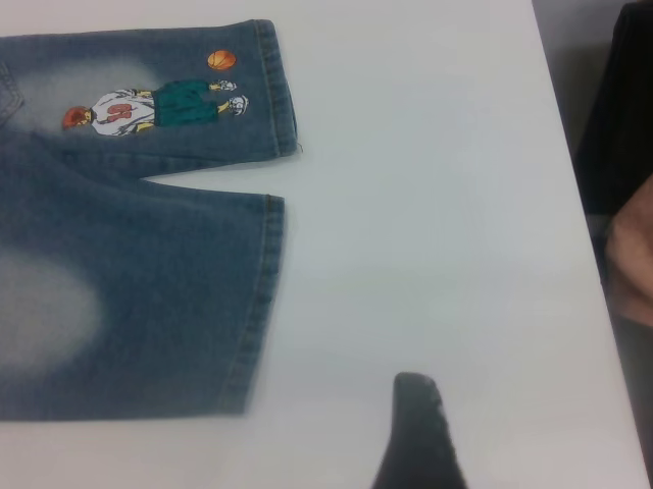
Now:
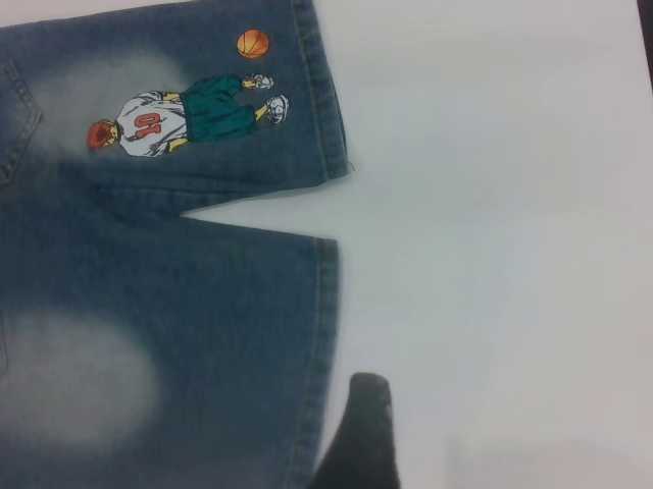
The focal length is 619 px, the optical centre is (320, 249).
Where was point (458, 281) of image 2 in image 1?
[392, 234]
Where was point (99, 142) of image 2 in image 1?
[73, 122]
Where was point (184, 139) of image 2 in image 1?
[151, 123]
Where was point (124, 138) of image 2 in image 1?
[97, 121]
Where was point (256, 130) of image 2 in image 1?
[217, 119]
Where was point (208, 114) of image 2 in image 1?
[175, 106]
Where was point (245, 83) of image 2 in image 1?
[211, 86]
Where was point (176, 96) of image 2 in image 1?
[148, 93]
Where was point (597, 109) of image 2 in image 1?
[511, 113]
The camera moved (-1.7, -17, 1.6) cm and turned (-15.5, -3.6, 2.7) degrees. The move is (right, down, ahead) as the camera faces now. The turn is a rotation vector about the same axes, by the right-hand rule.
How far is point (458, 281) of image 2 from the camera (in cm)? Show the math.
Match in image 1: (392, 234)
Lens distortion: small
With the camera's turn undone = (392, 234) rotated by (15.5, 3.6, -2.7) degrees = (431, 55)
Parallax in y = 55 − 281 = -226 px
Pixels from centre = 55 − 249 = -194 px
Depth = (focal length × move down − pixels from centre × move ahead) ÷ parallax = (619 × (-17) − (-194) × 1.6) ÷ (-226) = (-10523 − (-310.4)) ÷ (-226) = -10212.6 ÷ (-226) = 45.2 cm
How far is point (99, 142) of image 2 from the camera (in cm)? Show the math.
Match in image 1: (73, 122)
Lens distortion: small
With the camera's turn undone = (73, 122) rotated by (15.5, 3.6, -2.7) degrees = (86, -50)
Parallax in y = -50 − 142 = -192 px
Pixels from centre = -50 − 249 = -299 px
Depth = (focal length × move down − pixels from centre × move ahead) ÷ parallax = (619 × (-17) − (-299) × 1.6) ÷ (-192) = (-10523 − (-478.4)) ÷ (-192) = -10044.6 ÷ (-192) = 52.3 cm
